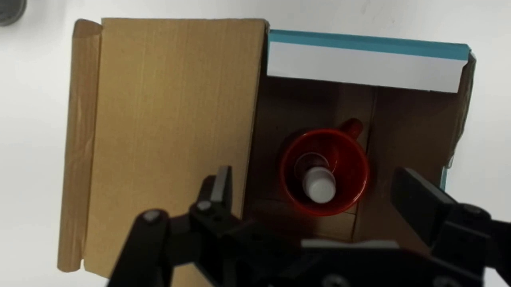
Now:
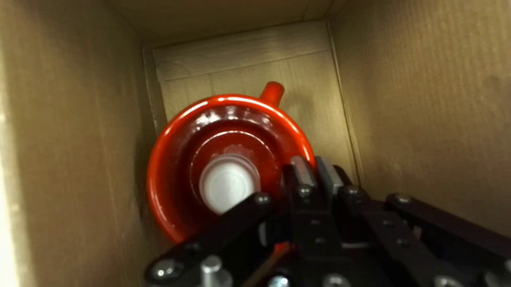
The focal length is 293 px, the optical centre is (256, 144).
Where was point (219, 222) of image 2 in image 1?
on the gripper
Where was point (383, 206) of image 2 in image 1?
on the gripper
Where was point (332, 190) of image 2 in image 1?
on the gripper
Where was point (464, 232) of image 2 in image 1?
on the gripper
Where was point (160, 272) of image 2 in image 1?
on the gripper
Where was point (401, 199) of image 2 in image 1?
on the gripper
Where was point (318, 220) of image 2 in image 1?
on the gripper
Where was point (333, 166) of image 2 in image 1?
on the gripper
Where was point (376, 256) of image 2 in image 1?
on the gripper
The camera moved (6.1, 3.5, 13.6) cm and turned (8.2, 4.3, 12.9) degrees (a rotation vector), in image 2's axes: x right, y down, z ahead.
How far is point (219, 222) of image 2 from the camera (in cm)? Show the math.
Same point in image 1: it moves with the camera, so can't triangulate
Estimated depth ≈ 10.6 cm
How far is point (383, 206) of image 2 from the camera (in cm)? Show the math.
Same point in image 1: it moves with the camera, so can't triangulate
Estimated depth ≈ 12.6 cm
